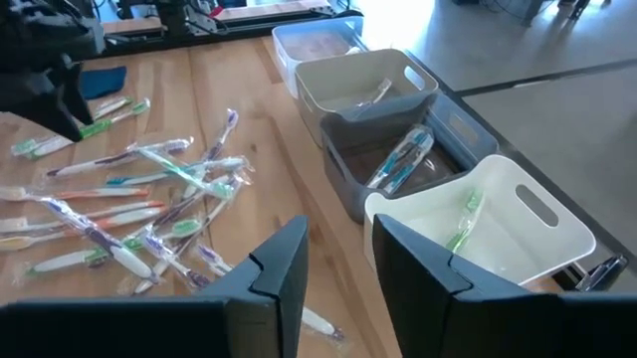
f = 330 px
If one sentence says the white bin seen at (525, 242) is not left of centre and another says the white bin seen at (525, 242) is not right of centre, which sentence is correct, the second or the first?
the first
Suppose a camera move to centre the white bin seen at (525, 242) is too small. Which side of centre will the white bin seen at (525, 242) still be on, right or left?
right
